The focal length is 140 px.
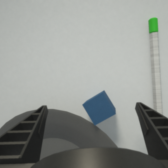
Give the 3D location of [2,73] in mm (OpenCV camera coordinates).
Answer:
(-100, -12, 177)

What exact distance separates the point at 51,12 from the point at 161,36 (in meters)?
0.118

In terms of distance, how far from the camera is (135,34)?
14.3 centimetres

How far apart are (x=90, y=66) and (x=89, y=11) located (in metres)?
0.057

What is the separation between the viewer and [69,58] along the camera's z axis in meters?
0.159

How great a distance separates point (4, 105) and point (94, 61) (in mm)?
124

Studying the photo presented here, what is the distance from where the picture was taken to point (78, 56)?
0.513 feet

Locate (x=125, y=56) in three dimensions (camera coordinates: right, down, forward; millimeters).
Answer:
(42, -28, 147)

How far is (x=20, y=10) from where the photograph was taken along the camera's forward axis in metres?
0.167

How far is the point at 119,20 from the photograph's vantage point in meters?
0.146

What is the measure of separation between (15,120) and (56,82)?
6.0cm

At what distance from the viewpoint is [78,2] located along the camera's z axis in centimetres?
15.3

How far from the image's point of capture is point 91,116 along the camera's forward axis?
134 mm

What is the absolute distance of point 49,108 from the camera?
16.7 cm

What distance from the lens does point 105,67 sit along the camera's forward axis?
0.496 ft

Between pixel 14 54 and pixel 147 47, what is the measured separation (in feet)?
0.491

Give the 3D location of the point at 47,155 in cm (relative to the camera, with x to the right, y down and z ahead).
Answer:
(-4.1, 8.2, 16.6)

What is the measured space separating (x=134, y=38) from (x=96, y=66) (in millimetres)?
47
